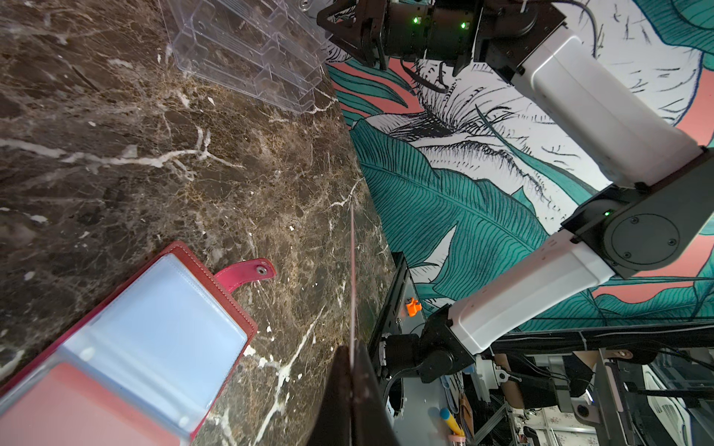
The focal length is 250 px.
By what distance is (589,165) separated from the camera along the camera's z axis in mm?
509

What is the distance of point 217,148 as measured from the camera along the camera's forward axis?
9.94 inches

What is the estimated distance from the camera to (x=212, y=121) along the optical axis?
0.26 metres

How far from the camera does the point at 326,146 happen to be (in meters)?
0.47

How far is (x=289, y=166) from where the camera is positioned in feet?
1.15

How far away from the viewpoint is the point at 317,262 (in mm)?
353

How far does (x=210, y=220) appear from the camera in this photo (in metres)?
0.23

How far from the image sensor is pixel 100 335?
0.14 m

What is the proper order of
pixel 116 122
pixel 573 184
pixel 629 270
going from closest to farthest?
1. pixel 116 122
2. pixel 629 270
3. pixel 573 184

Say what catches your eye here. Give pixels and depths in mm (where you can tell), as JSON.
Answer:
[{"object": "acrylic stand", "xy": [247, 50]}, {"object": "pale blue card", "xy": [166, 309], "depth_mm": 173}]

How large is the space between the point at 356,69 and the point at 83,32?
0.53 meters

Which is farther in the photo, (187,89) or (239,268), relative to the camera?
(187,89)

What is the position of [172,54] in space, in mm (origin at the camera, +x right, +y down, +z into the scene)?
(-164, -140, 232)

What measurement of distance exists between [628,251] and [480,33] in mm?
270

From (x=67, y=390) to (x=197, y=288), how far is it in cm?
7.9

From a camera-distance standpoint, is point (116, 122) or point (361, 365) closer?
point (361, 365)

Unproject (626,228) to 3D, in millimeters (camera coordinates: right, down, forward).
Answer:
(283, 13, 255)

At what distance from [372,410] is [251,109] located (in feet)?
1.07
